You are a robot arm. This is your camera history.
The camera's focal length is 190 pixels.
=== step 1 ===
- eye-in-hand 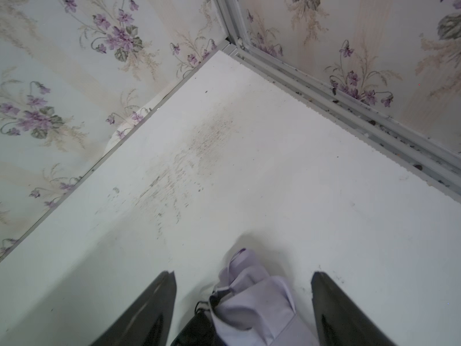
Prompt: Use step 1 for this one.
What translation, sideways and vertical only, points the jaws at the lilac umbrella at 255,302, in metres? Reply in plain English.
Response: The offset is 0.015m right and 0.097m down.

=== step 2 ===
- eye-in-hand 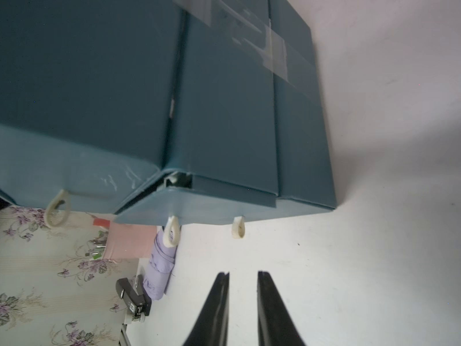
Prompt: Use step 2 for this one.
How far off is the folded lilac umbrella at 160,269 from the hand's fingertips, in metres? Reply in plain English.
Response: The fingertips are 0.363m from the folded lilac umbrella at 160,269.

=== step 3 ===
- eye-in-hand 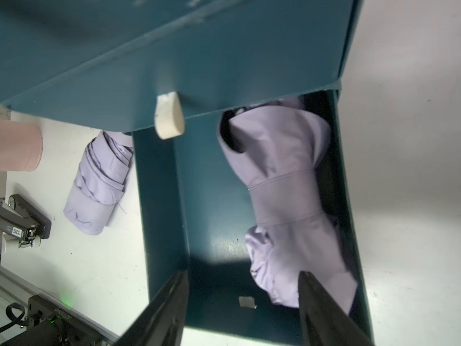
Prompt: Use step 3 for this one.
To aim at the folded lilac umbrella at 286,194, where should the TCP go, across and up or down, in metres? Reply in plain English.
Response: About 0.032m right and 0.015m up.

